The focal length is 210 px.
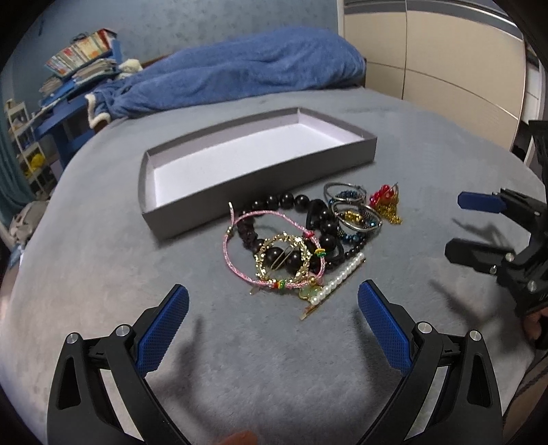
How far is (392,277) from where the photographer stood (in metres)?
0.138

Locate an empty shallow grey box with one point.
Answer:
(260,170)

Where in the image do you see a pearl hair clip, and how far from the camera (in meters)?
[339, 281], 0.137 meters

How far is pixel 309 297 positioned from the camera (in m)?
0.133

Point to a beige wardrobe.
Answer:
(445, 61)

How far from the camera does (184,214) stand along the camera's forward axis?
0.173 meters

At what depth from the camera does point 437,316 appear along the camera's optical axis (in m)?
0.107

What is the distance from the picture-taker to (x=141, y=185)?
0.197 m

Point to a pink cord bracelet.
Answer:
(236,253)

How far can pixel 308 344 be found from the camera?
0.111 meters

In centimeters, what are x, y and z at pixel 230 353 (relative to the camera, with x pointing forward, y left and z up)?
(10.9, 2.6, -7.7)

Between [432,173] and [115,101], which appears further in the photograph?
[115,101]

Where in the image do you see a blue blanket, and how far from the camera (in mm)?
[240,74], 758 mm

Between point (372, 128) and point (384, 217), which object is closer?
point (384, 217)

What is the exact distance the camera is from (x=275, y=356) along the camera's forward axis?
10.7 centimetres

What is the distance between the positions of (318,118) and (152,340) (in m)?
0.381

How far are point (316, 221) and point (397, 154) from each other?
22.7 centimetres

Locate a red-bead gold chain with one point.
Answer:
(387, 201)

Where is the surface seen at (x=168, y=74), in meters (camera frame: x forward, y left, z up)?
(0.718, 0.505, 0.725)

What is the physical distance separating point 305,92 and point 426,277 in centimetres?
82.3

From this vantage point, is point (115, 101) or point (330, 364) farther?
point (115, 101)

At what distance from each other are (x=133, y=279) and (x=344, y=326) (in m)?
0.170

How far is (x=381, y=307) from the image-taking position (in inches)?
3.20
